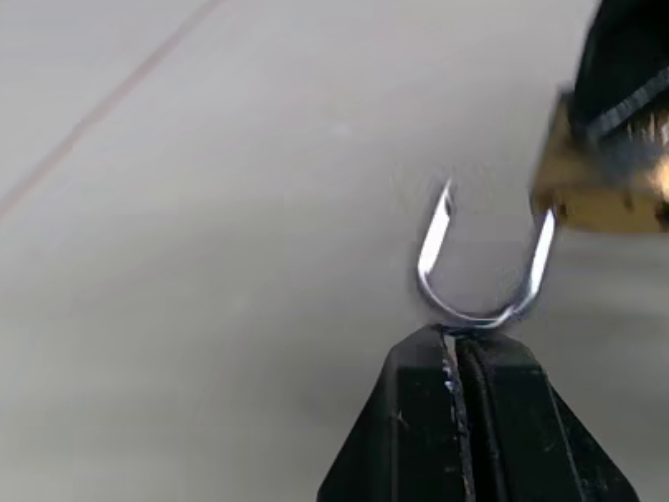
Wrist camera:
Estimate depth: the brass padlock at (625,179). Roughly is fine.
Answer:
It's roughly 0.09 m from the lens.
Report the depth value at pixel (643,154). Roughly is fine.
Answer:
Maybe 0.09 m.
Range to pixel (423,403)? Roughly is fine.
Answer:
It's roughly 0.07 m from the lens.
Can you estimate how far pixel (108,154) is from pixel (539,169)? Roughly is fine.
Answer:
0.20 m or so.
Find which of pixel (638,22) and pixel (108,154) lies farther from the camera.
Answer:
That's pixel (108,154).
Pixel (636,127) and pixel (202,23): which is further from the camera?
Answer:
I'd go with pixel (202,23).
